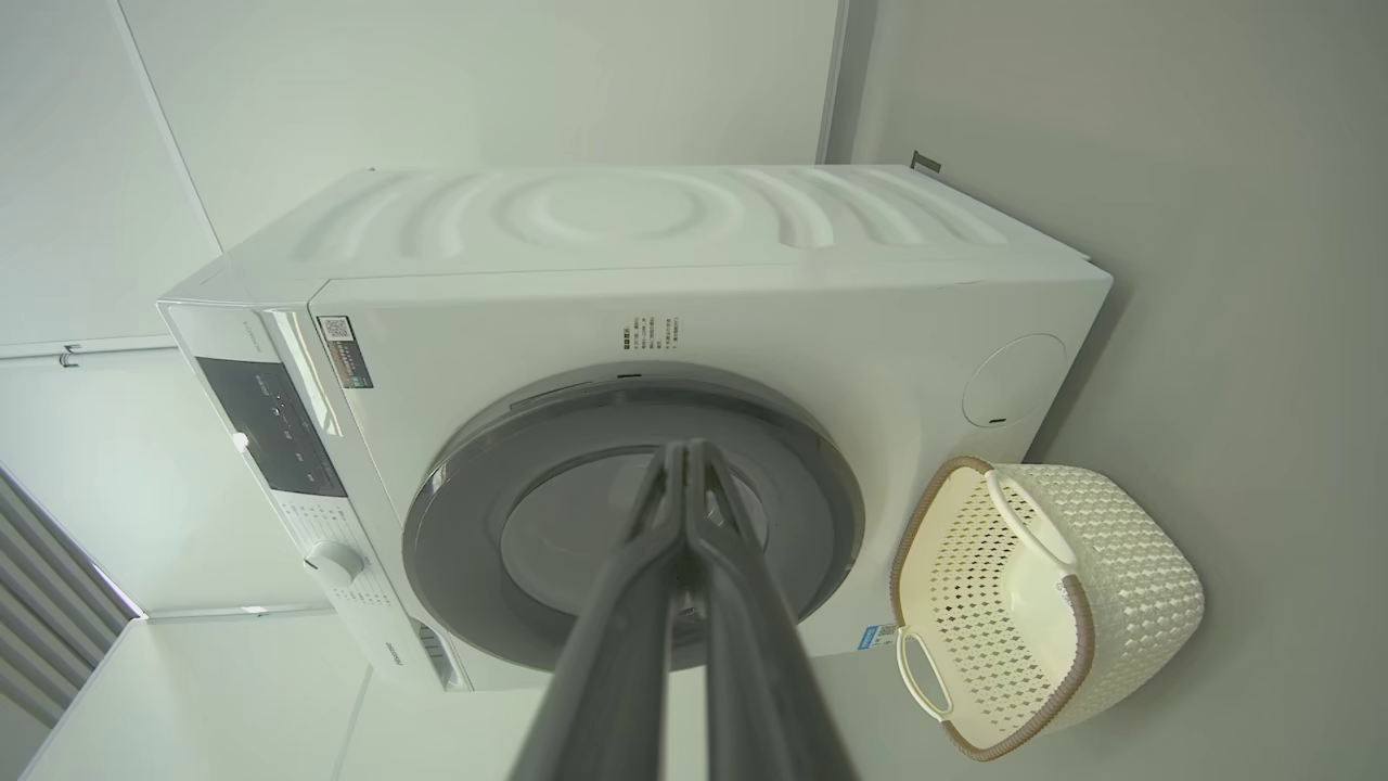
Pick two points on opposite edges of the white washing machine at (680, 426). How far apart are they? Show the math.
Physical size ≈ 75.2 cm
Opposite edges: (229, 433), (1040, 421)
Apparent size = sqrt((1040 - 229)^2 + (433 - 421)^2) = 811 px
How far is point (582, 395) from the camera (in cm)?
42.5
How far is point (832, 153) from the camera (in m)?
1.007
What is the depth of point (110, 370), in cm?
101.9
